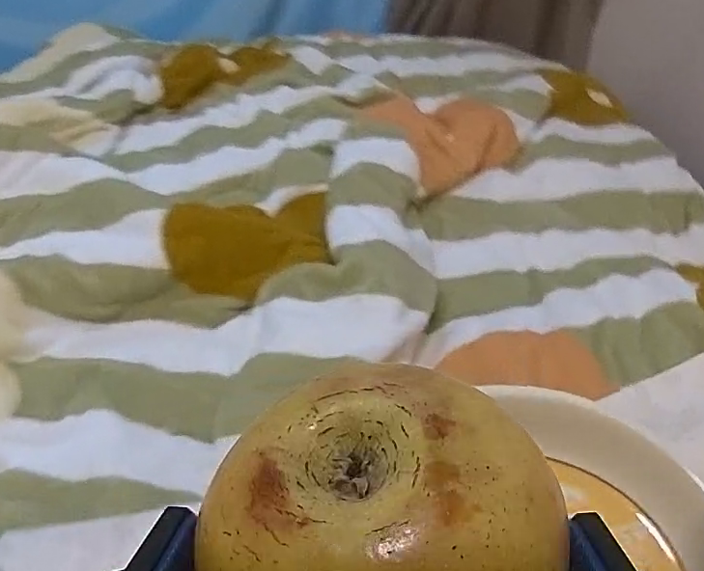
Operator: What is the distance between the camera and the point at (671, 285), in mm?
Robot: 567 millimeters.
Operator: Estimate the distance from the camera to the point at (590, 69). Measure in mm.
Robot: 1235 millimeters.
Operator: between the point at (470, 185) and the point at (334, 192) which is further from camera
Robot: The point at (470, 185).
Operator: How far back from the lens is the point at (69, 378), in mm?
Robot: 493 millimeters.
Operator: distance camera the point at (362, 485)
Measure in mm.
Robot: 84 millimeters.
Operator: How far from the point at (590, 69) is the point at (671, 285), in mm?
Robot: 861 millimeters.
Operator: Quick one: depth of the point at (122, 70), in mm?
Robot: 873 millimeters.
